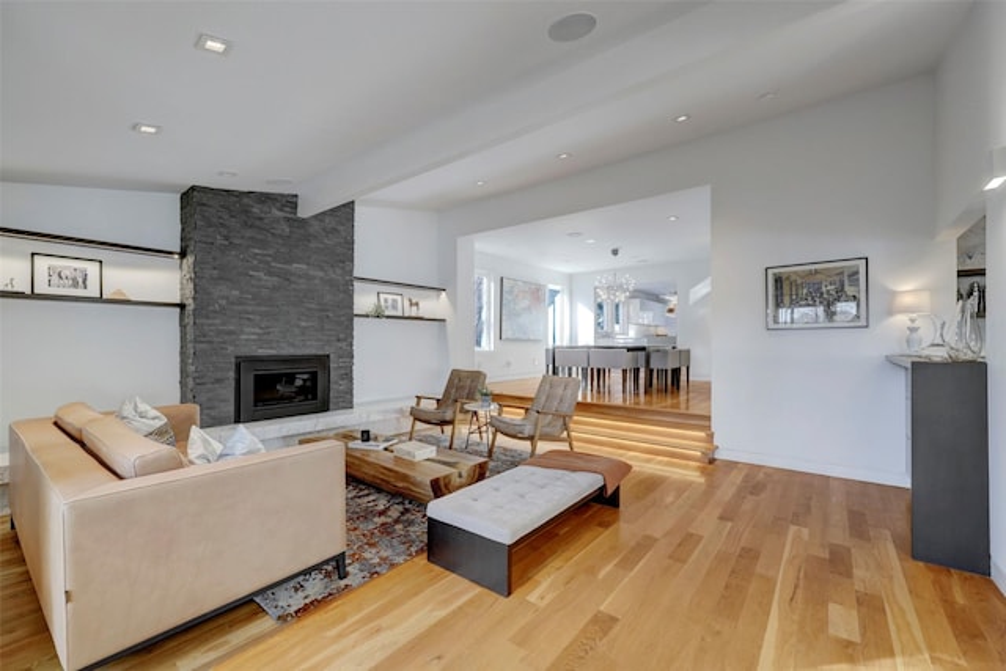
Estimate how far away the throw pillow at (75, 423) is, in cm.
276.4
